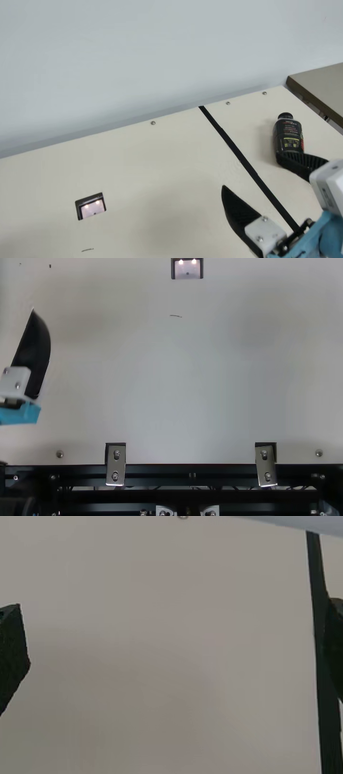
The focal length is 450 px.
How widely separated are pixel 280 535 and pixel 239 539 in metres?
0.056

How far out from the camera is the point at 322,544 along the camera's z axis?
539 mm

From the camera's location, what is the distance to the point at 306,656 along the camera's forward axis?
1.379 ft

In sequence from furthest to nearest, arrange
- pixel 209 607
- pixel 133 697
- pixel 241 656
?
pixel 209 607
pixel 241 656
pixel 133 697

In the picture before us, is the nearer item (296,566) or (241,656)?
(241,656)

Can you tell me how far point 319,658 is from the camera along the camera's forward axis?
419 millimetres

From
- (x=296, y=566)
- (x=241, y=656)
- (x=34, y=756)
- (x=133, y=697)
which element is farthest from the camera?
(x=296, y=566)

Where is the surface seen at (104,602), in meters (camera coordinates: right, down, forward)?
(-0.065, -0.042, 0.448)

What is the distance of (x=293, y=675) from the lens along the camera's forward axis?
404 millimetres

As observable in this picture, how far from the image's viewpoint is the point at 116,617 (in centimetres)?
43.5

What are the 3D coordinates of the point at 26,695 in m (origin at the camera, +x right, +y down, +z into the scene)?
(-0.117, 0.040, 0.374)

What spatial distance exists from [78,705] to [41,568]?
0.174 m

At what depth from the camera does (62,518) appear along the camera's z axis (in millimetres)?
531

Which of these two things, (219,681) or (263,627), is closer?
(219,681)

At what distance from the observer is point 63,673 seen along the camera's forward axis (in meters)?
0.390

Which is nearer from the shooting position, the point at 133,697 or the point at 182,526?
the point at 133,697

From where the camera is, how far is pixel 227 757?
0.350 meters

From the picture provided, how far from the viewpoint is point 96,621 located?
0.431 metres

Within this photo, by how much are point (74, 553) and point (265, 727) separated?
0.908 feet

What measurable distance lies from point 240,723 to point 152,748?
0.075 m

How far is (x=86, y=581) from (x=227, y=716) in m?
0.205

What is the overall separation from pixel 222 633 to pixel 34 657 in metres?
0.172

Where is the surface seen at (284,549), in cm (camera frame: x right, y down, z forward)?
(13.6, -11.5, 52.5)
